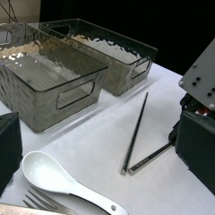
Q: is the fork near [44, 203] closer than 400 mm to the camera
A: yes
Q: Compare the white spoon near [51, 175] with the point at [84, 144]: which one is closer to the camera? Tell me briefly.
A: The white spoon near [51, 175] is closest.
Q: how about the point at [116, 158], is it farther than 120 mm from the camera
A: yes
Q: Determine whether the point at [75, 37] is positioned farther from the camera than the point at [109, 129].
A: yes
